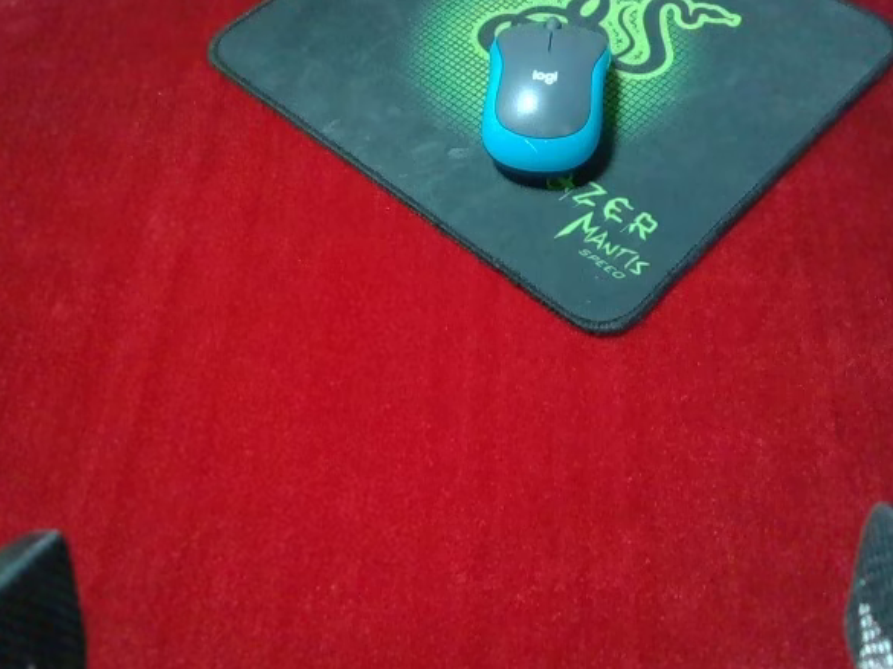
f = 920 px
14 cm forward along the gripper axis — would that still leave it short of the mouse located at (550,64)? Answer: yes
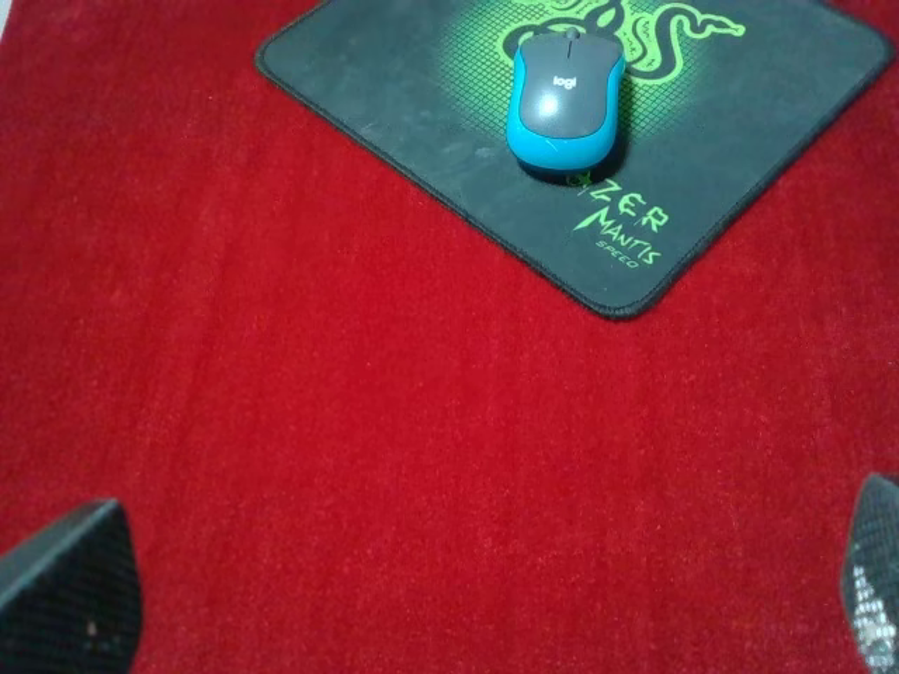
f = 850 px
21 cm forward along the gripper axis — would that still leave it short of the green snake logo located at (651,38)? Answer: yes
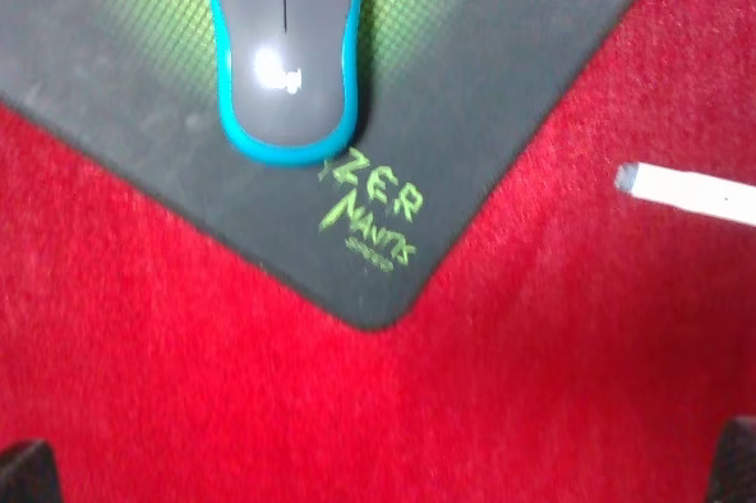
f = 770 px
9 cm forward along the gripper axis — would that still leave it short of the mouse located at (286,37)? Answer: yes
